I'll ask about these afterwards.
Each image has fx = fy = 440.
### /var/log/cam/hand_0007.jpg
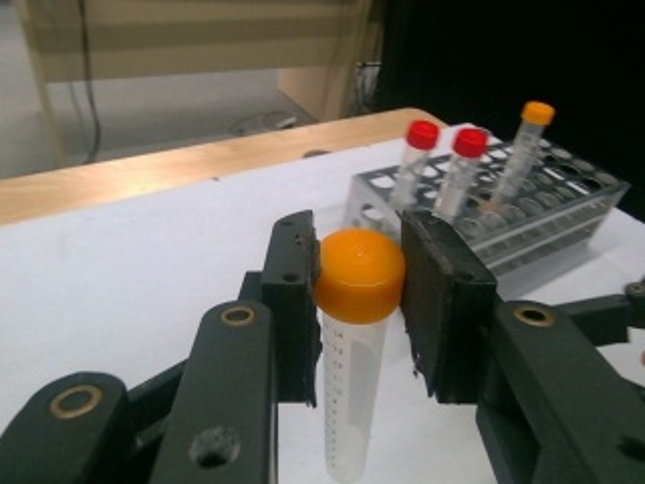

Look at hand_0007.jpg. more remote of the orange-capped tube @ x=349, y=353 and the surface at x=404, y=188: surface at x=404, y=188
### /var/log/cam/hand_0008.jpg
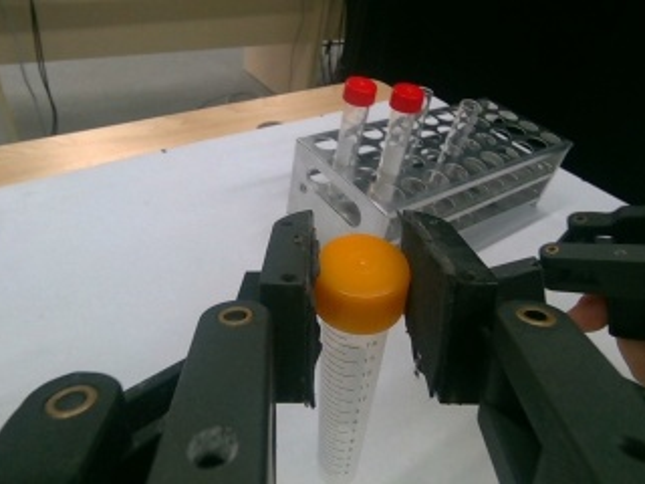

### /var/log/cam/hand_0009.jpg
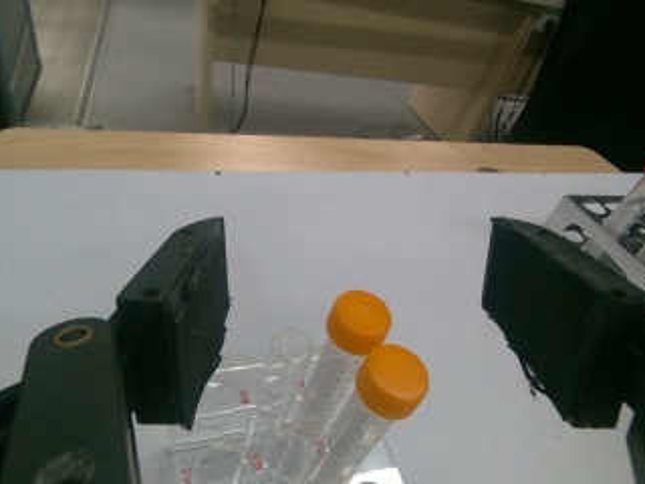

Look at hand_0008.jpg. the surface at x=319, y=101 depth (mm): 608
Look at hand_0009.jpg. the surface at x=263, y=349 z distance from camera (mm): 270
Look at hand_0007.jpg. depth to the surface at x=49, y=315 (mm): 284
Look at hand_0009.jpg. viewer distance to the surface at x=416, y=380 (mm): 133
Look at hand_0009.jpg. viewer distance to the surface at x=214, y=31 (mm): 1402
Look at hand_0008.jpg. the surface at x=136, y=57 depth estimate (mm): 2212
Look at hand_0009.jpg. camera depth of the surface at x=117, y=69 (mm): 2001
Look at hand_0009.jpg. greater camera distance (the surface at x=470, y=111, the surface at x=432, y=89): surface at x=432, y=89
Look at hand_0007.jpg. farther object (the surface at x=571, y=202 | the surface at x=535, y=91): surface at x=535, y=91
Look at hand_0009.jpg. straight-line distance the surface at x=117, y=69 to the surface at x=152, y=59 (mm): 213
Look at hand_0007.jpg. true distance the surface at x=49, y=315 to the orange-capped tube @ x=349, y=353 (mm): 264
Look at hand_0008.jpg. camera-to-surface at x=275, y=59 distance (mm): 1923
